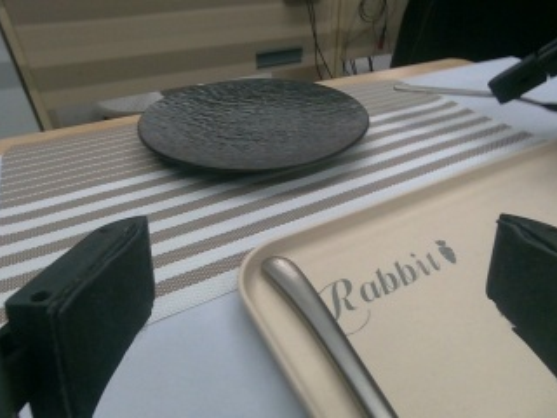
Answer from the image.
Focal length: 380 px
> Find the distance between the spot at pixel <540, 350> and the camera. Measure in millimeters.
About 79 mm
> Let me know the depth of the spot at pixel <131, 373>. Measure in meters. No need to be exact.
About 0.16 m
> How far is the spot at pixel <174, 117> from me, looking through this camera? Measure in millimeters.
About 352 mm
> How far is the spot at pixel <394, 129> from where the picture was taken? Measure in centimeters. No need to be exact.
About 37 cm
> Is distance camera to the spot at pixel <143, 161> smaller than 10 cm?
No
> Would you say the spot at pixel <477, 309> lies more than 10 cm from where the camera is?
Yes
